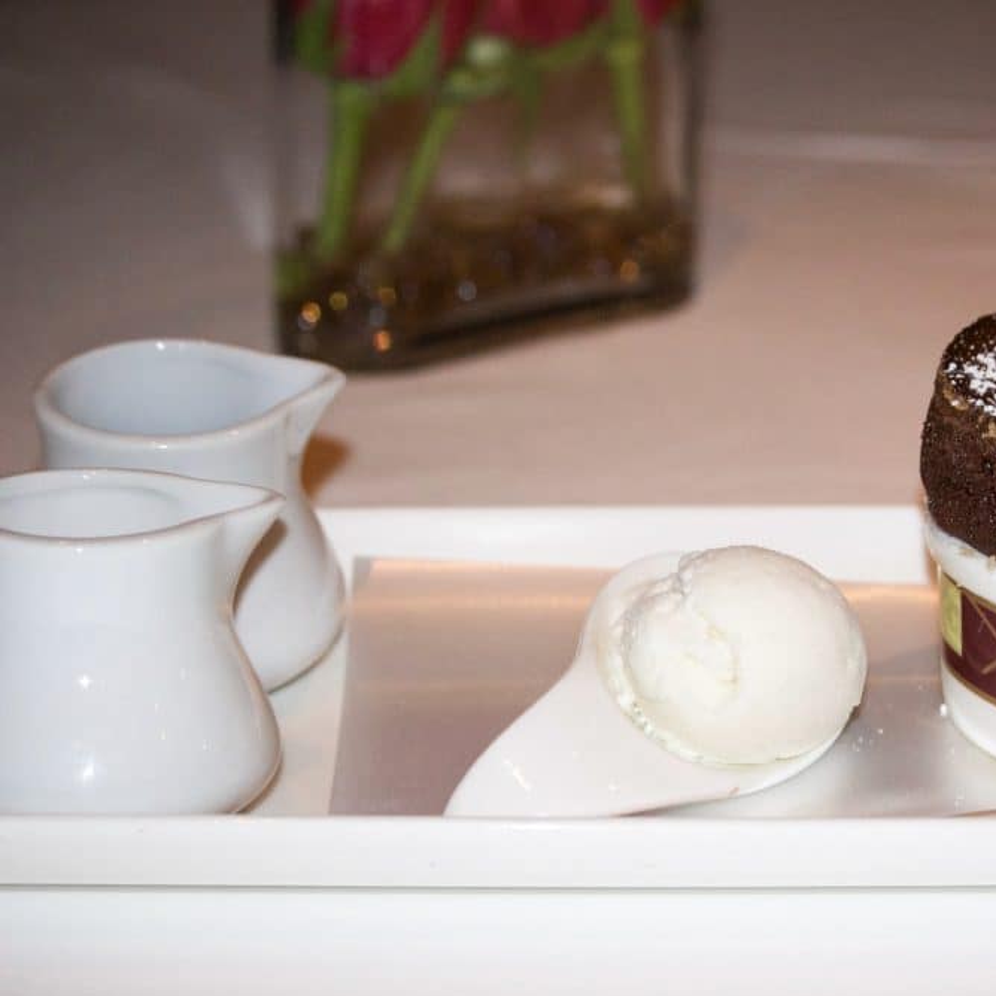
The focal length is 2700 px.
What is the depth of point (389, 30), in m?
0.74
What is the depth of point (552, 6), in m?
0.77
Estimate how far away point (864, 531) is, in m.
0.66
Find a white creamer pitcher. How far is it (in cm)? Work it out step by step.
Pixel: (213, 446)
Endpoints: (120, 345), (342, 621)
Apparent span = √((342 - 120)² + (621 - 345)²) = 354 px
Real span ≈ 7.8 cm
Depth = focal length · real span / apparent span = 2700 · 7.8 / 354 = 59.5 cm
